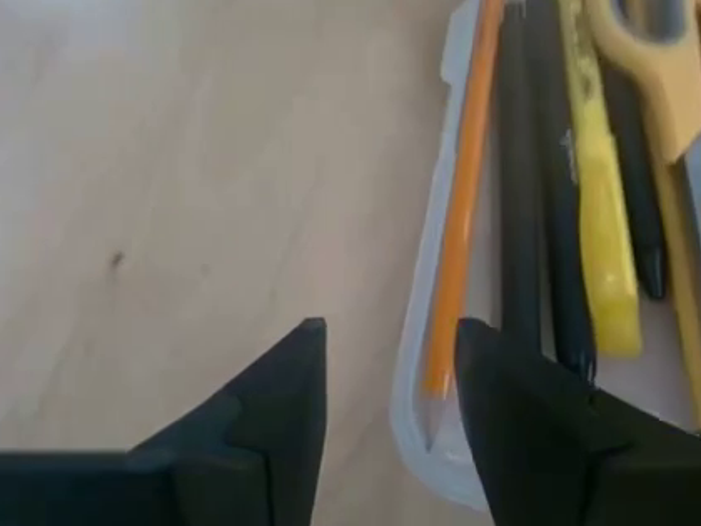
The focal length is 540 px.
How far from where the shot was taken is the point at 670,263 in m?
0.14

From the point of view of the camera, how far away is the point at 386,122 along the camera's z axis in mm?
149

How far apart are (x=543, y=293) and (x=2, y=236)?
5.25 inches

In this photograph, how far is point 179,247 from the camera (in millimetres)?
130

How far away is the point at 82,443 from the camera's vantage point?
11.3 cm

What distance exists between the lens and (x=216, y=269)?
0.13m

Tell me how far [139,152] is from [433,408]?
0.322 feet

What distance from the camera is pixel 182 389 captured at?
0.12 metres

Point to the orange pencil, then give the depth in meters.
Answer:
[459, 201], 0.137 meters

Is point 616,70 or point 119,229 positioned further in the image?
point 616,70

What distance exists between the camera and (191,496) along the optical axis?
0.04 metres

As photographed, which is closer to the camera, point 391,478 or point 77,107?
point 391,478

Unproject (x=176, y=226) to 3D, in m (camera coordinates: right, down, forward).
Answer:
(-0.044, -0.009, 0.132)

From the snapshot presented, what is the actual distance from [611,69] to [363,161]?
2.98 inches

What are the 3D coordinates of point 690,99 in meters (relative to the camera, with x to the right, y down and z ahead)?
(0.089, -0.043, 0.141)

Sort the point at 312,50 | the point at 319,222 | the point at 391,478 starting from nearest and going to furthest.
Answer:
the point at 391,478 → the point at 319,222 → the point at 312,50

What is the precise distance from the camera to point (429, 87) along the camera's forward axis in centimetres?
15.5
